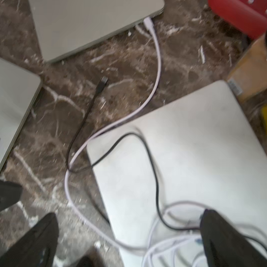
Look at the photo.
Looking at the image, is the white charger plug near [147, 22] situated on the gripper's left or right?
right
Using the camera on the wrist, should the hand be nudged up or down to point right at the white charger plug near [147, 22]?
up
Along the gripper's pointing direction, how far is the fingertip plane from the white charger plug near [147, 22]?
about 9.3 inches
